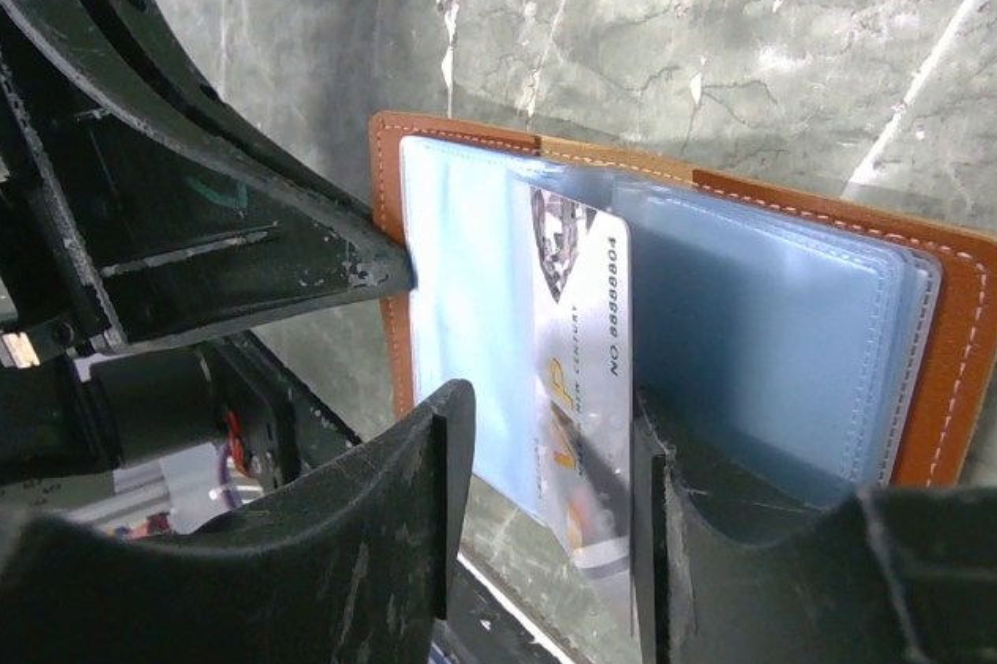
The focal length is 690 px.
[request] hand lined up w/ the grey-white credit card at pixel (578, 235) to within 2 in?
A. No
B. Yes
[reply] B. Yes
